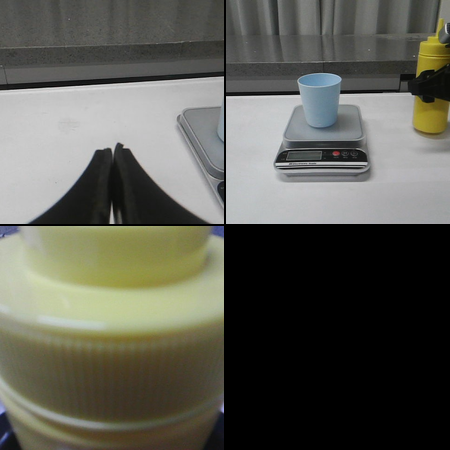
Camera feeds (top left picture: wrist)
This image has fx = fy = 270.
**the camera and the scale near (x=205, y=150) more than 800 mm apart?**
Nope.

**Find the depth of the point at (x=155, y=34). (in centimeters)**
58.2 cm.

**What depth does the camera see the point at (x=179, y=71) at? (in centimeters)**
63.9 cm.

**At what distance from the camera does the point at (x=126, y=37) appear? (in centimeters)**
57.3 cm.

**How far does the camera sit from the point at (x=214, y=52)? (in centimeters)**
60.4 cm.

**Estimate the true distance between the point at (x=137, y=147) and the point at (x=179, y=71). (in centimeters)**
26.9 cm.

